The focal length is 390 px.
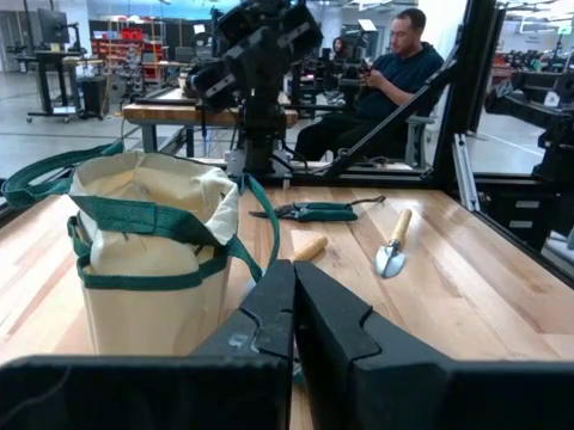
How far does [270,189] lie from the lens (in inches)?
29.47

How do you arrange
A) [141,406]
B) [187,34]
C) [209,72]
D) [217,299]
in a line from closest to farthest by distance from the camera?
[141,406]
[217,299]
[209,72]
[187,34]

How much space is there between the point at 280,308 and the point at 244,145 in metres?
0.70

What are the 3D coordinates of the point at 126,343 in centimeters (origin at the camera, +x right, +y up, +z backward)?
(-10.7, -8.5, -24.8)

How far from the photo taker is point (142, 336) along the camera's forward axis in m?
0.25

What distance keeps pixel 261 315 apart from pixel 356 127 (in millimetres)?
1996

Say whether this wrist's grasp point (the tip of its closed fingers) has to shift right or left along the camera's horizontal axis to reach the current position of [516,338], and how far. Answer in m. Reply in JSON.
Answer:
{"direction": "right", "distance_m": 0.225}

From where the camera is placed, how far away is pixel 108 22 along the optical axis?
3.83 metres

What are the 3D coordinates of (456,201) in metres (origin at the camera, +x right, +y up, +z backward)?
(0.318, 0.026, -0.756)

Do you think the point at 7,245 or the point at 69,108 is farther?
the point at 69,108

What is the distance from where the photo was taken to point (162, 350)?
254 mm

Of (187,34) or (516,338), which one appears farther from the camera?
(187,34)

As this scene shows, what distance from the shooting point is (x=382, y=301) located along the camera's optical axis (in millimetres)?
437

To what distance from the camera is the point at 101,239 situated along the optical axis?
8.98 inches

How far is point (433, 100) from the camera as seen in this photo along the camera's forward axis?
28.76 inches

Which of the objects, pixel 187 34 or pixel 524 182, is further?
pixel 187 34

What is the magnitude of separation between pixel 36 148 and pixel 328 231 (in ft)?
11.39

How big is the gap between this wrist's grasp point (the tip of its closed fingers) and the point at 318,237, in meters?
0.42

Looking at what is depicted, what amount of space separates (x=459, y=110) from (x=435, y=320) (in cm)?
46.6

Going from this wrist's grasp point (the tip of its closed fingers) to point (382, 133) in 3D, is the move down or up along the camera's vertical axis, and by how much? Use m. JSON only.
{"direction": "up", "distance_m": 0.176}

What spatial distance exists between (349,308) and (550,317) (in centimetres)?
46.2

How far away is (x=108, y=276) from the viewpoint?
0.749 feet

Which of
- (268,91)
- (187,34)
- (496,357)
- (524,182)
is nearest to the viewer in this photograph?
(496,357)

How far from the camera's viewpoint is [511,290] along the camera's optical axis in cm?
47.8

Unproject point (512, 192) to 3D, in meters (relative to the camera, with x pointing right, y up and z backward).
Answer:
(0.440, 0.043, -0.787)

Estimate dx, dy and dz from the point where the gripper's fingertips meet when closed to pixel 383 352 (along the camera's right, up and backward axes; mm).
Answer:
(12, -1, 50)

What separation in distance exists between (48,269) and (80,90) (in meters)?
3.95
